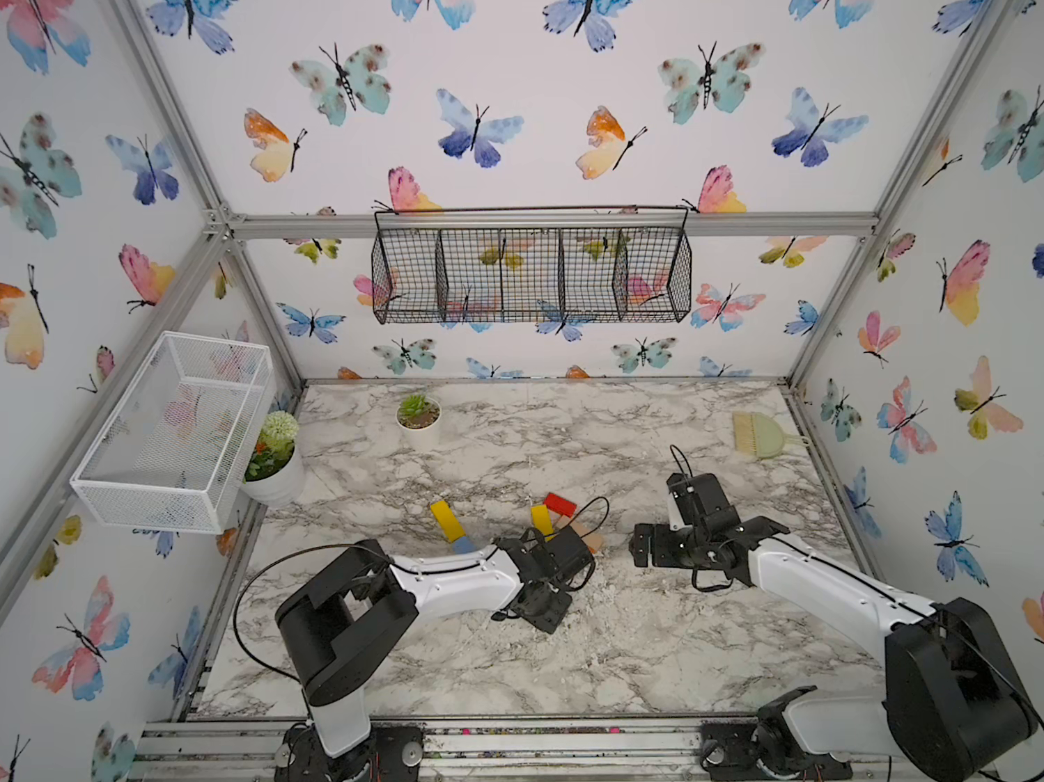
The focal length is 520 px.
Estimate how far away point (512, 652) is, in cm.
85.0
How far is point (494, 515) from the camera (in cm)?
101.0
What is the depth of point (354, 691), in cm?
49.8
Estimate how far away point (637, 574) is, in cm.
93.1
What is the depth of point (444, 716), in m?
0.80
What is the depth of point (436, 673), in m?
0.83
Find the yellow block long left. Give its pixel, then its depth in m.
(454, 531), 0.983 m
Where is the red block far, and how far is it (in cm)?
(558, 504), 103.2 cm
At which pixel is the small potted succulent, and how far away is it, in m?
(418, 415), 1.058 m
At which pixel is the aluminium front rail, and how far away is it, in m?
(657, 749), 0.764 m
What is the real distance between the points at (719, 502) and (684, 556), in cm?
11.0
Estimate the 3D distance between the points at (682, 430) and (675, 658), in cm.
48.6
